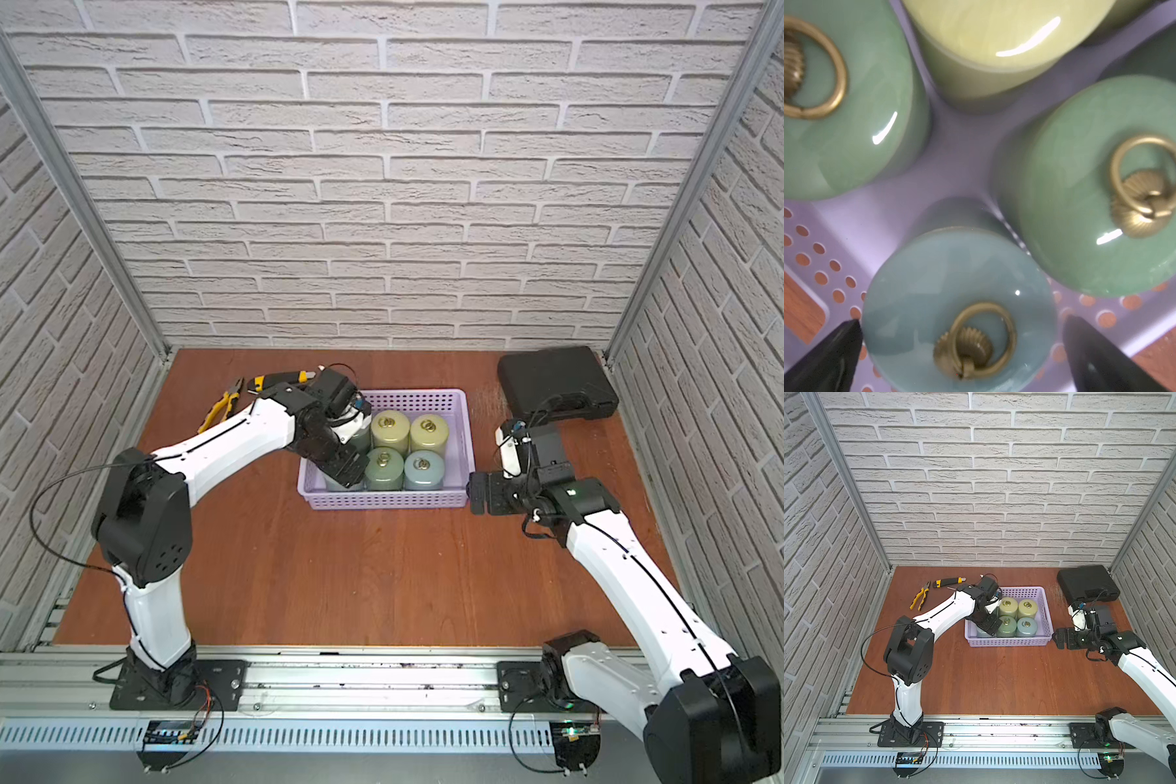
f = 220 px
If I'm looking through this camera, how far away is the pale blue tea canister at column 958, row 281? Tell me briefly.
Roughly 0.083 m.
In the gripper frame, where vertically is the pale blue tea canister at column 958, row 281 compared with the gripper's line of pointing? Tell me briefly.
Target offset 0.025 m up.
